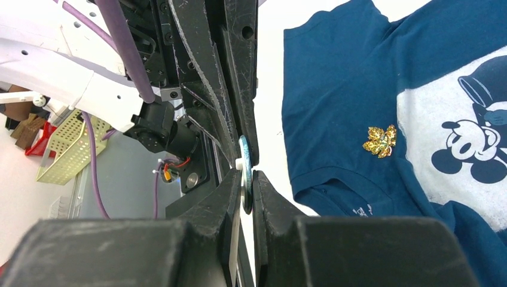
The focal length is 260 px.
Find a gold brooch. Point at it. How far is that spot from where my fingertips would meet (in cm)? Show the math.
Where the fingertips would meet: at (246, 175), depth ~ 14.9 cm
Gold brooch: at (382, 140), depth ~ 31.7 cm
Forward = object depth - fingertip depth = 31.7 - 14.9 = 16.8 cm
Right of the fingertips ~ 16.4 cm
Down from the fingertips ~ -2.2 cm
Total distance = sqrt(forward**2 + right**2 + down**2) = sqrt(16.8**2 + 16.4**2 + (-2.2)**2) = 23.6 cm
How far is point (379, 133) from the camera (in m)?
0.323
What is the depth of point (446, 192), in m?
0.261
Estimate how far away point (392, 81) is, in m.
0.339
